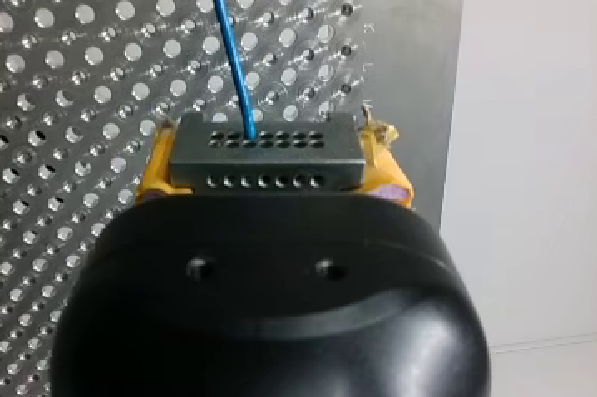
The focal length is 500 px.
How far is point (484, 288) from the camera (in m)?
1.243
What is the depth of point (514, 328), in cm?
131.4
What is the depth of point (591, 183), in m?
1.126
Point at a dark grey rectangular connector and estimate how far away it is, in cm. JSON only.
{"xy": [305, 156], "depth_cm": 12.5}
